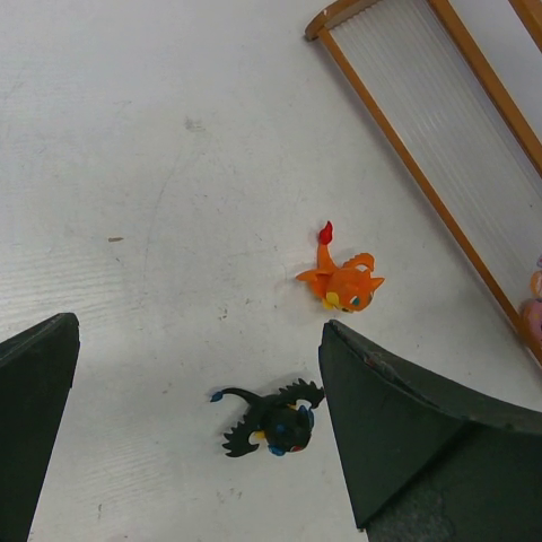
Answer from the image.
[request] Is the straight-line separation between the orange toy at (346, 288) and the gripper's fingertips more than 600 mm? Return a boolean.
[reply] False
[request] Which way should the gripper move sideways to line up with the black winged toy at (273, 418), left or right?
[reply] right
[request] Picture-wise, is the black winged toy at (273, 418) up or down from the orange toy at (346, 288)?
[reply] down
